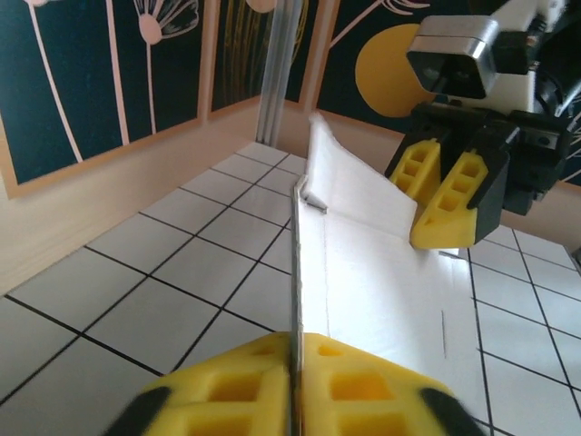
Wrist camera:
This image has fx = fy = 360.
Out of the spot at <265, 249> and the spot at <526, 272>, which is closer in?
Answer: the spot at <265, 249>
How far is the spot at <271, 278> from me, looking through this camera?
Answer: 470 mm
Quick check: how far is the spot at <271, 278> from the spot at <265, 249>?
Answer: 61 mm
